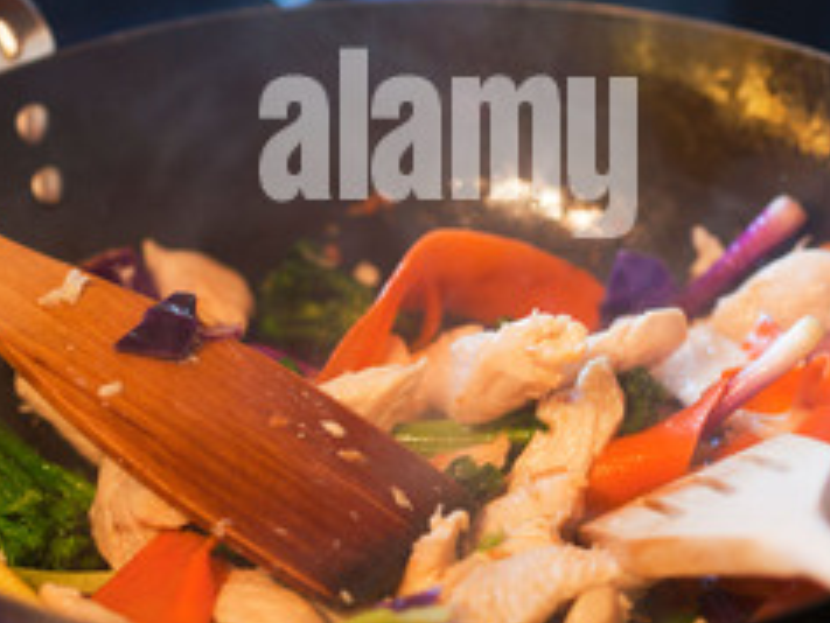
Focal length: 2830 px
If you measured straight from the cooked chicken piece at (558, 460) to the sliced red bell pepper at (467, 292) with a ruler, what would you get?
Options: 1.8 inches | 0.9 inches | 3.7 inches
3.7 inches
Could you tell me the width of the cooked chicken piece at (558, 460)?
0.7 inches
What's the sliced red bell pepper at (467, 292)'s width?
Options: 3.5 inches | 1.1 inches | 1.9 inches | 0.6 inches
1.1 inches
